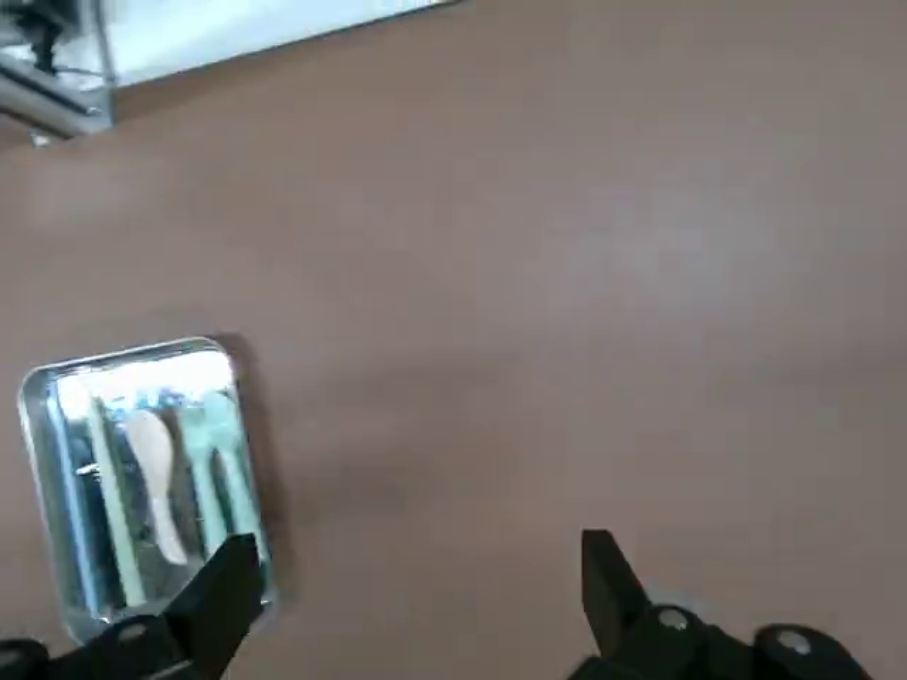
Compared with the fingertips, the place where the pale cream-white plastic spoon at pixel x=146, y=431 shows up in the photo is higher.
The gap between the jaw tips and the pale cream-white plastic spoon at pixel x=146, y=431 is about 44.3cm.
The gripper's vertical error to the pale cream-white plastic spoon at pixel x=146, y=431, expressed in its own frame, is 6.7cm down.
